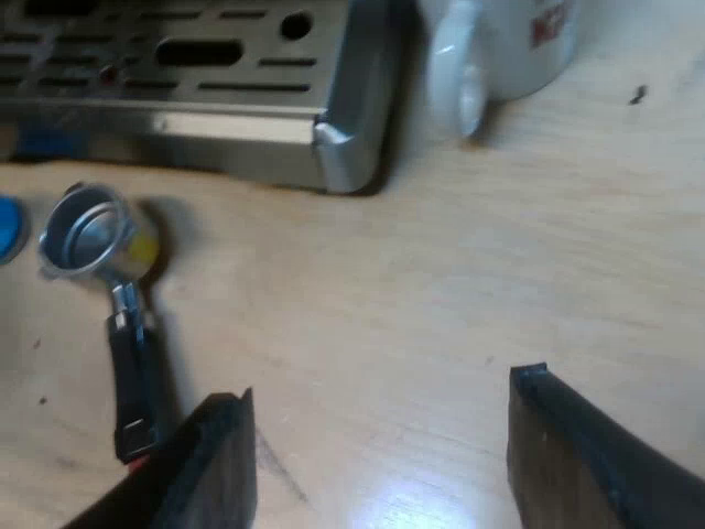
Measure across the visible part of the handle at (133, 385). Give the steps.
Real size: about 8.0 cm
Opposite edges: (129, 315), (138, 458)
Size in pixels = sqrt((138 - 129)^2 + (458 - 315)^2) = 143 px
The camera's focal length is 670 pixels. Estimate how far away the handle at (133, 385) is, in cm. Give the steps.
Distance from the camera = focal length * real size / size in pixels = 670 * 8.0 / 143 = 37.5 cm
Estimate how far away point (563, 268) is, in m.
0.341
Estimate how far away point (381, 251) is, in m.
0.370
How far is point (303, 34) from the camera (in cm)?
37.1
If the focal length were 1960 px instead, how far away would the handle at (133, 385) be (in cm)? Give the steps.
Distance from the camera = focal length * real size / size in pixels = 1960 * 8.0 / 143 = 109.7 cm
